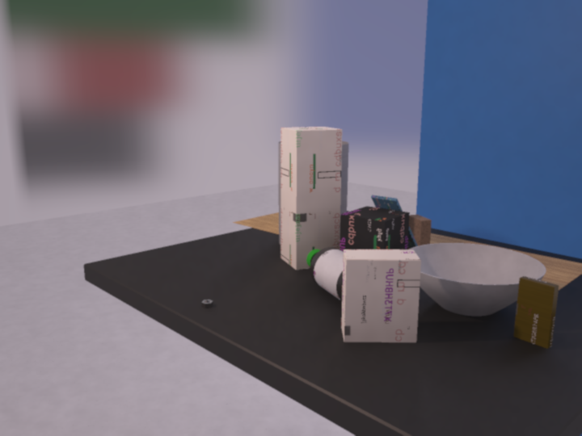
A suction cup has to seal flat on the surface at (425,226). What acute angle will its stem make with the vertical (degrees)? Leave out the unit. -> 90
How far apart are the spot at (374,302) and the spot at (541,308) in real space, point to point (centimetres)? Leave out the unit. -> 18
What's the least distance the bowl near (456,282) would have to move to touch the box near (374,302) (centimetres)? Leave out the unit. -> 3
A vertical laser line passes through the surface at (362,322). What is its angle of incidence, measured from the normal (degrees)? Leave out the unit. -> 90
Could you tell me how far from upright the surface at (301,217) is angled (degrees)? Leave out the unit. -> 0
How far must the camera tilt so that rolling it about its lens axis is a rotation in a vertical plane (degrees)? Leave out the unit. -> 13
